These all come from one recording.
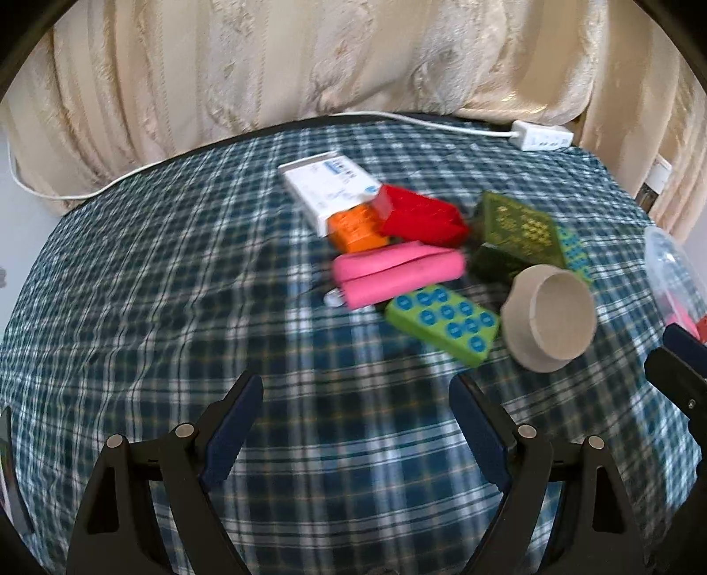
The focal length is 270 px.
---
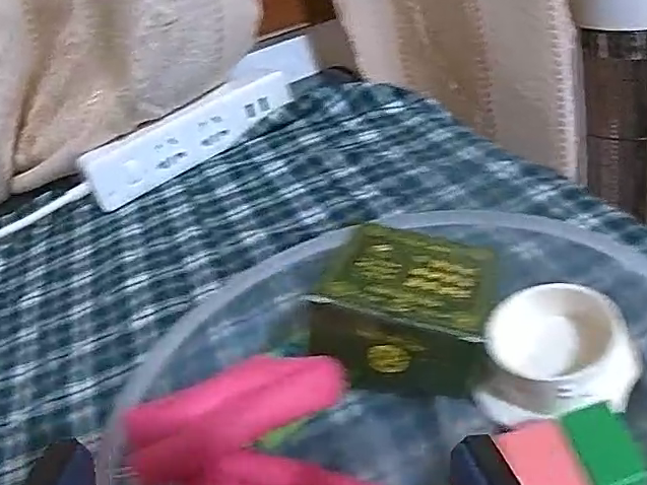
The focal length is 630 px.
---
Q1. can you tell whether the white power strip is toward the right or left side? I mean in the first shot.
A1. right

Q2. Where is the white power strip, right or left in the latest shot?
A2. left

